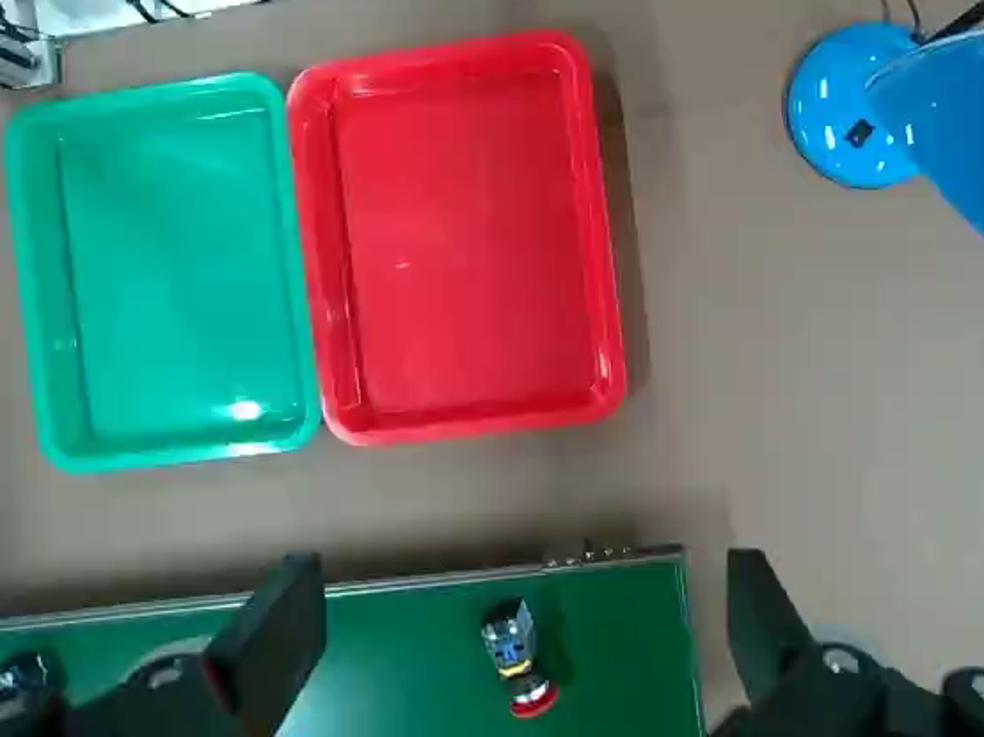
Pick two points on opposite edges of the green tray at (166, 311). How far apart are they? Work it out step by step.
Real size ≈ 33.0 cm
Edge pixels: (138, 89), (184, 461)
Apparent size = √((184 − 138)² + (461 − 89)²) = 375 px
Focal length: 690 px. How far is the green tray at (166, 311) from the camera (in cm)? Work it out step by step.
Depth = focal length × real size ÷ apparent size = 690 × 33.0 ÷ 375 = 60.7 cm
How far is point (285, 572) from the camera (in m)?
0.125
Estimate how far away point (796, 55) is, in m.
0.591
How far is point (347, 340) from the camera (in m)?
0.611
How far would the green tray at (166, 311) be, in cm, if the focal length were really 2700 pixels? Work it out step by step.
Depth = focal length × real size ÷ apparent size = 2700 × 33.0 ÷ 375 = 237.6 cm
